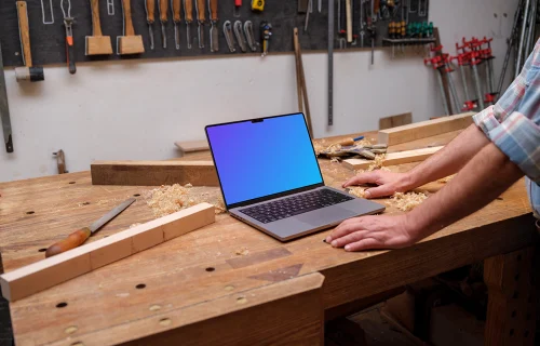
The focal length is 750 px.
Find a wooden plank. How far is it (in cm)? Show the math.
Pixel: (153, 173)
Edges: (91, 172), (216, 173)
Span in the image = sqrt((216 - 91)**2 + (173 - 172)**2) = 125 px
Actual span ~ 34.4 cm
Distance from the camera = focal length * actual span / span in the image = 750 * 34.4 / 125 = 206.4 cm
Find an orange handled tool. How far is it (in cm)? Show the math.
Pixel: (85, 231)
Edges: (45, 256), (134, 200)
Span in the image = sqrt((134 - 45)**2 + (256 - 200)**2) = 105 px
Actual span ~ 22.6 cm
Distance from the camera = focal length * actual span / span in the image = 750 * 22.6 / 105 = 161.4 cm
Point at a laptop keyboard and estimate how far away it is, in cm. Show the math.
Pixel: (295, 205)
Edges: (242, 212), (353, 197)
Span in the image = sqrt((353 - 242)**2 + (212 - 197)**2) = 112 px
Actual span ~ 27.0 cm
Distance from the camera = focal length * actual span / span in the image = 750 * 27.0 / 112 = 180.8 cm
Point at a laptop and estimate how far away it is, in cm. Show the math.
Pixel: (279, 177)
Edges: (205, 128), (339, 223)
Span in the image = sqrt((339 - 205)**2 + (223 - 128)**2) = 164 px
Actual span ~ 40.2 cm
Distance from the camera = focal length * actual span / span in the image = 750 * 40.2 / 164 = 183.8 cm
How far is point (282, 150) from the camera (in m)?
1.888
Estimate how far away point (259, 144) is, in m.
1.864
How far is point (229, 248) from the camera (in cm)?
163.2
